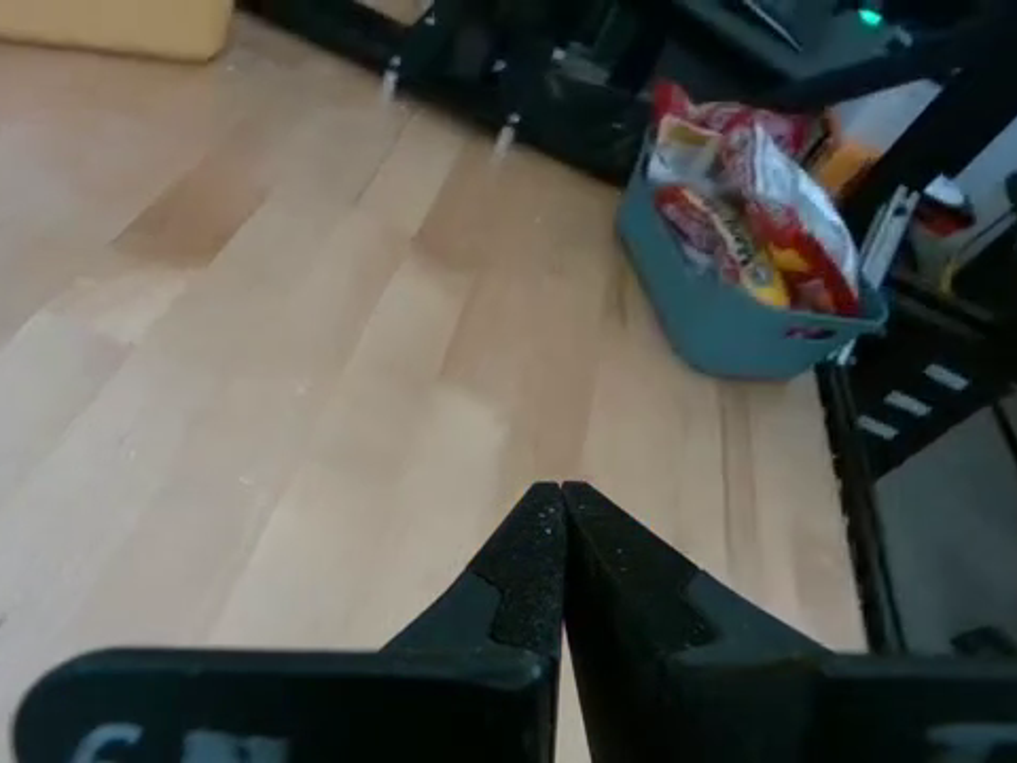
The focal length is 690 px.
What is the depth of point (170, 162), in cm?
41.8
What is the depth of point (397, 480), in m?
0.34
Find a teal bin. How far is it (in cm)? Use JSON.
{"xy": [746, 340], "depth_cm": 46.1}
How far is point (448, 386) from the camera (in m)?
0.39
